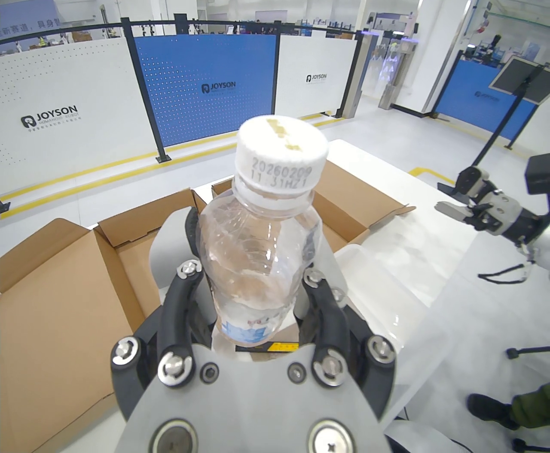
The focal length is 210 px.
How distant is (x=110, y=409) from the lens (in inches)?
10.26

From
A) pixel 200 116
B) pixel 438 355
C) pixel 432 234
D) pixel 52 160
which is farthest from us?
pixel 200 116

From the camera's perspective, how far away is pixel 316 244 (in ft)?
0.334

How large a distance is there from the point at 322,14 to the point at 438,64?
2145 millimetres

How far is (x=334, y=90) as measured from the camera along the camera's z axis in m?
3.309

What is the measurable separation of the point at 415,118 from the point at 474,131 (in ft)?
3.476

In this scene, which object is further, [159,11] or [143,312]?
[159,11]

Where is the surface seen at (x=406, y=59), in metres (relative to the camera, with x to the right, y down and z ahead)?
(2.628, -3.049, 3.420)

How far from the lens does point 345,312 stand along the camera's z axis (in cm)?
8.6

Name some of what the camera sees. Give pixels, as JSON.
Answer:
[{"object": "clear plastic bottle", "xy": [262, 240]}]

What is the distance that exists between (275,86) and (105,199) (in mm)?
2347

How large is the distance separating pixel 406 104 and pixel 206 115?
4067mm

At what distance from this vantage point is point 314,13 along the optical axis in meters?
2.861

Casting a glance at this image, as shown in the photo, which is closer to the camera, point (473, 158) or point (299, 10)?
point (299, 10)

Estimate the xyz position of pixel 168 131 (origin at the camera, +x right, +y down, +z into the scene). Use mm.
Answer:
(-962, -1022, 2123)

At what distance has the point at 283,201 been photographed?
0.260 ft

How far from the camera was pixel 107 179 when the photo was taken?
75.83 inches

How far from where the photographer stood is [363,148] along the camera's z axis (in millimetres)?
2759
